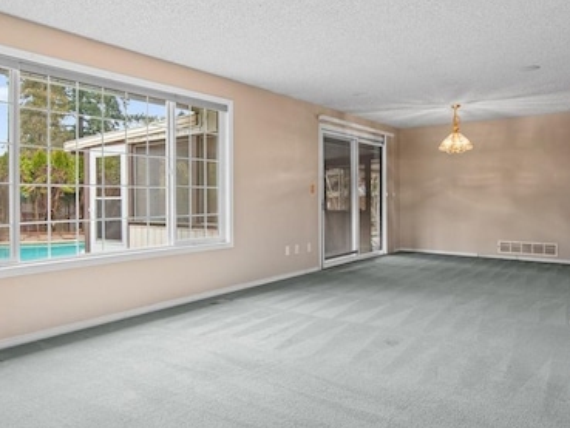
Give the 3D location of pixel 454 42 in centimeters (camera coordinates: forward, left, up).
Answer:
(452, -151, 156)

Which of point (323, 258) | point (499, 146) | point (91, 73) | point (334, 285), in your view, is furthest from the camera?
point (499, 146)

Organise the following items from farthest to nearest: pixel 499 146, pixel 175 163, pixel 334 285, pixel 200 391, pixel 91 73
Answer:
1. pixel 499 146
2. pixel 334 285
3. pixel 175 163
4. pixel 91 73
5. pixel 200 391

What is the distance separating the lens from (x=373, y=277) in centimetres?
707

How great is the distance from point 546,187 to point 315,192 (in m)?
4.16

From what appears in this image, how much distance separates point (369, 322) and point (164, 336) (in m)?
1.84

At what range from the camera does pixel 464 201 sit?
9.58m

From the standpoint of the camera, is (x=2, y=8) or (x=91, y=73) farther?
(x=91, y=73)

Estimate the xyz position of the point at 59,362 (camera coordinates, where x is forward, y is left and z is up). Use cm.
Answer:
(328, 155, -102)

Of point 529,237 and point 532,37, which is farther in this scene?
point 529,237

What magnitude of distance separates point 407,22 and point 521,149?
5970mm

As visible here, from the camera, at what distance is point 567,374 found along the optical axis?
349cm

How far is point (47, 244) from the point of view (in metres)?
3.82

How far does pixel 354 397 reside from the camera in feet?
9.70

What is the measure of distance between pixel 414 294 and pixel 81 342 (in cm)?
376

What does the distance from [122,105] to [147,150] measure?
1.78 ft

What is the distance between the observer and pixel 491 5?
3.66 metres

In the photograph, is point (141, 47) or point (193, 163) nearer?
point (141, 47)

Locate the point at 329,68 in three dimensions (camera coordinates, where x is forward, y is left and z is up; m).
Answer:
(5.31, -0.47, 1.59)

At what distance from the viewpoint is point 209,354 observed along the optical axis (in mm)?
3574

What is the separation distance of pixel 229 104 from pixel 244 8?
2223mm

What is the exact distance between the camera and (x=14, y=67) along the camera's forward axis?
11.4 ft

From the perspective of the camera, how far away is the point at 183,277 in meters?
5.12
